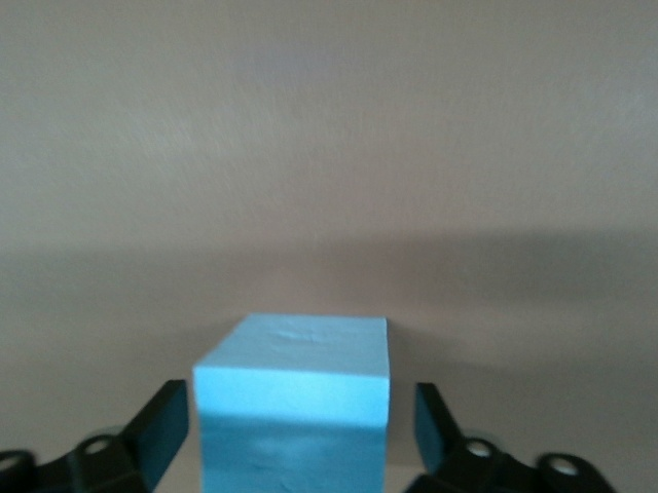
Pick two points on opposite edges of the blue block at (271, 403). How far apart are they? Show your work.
Real size ~ 6.0 cm
Endpoints: (196, 403), (388, 403)
Size in the image = 388 - 196 = 192 px
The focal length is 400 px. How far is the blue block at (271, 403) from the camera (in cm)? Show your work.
Distance from the camera = focal length * real size / size in the image = 400 * 6.0 / 192 = 12.5 cm
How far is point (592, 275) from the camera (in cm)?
16.6
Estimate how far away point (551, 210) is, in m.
0.164
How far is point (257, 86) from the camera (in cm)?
17.0
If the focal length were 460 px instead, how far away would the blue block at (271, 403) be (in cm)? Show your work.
Distance from the camera = focal length * real size / size in the image = 460 * 6.0 / 192 = 14.4 cm
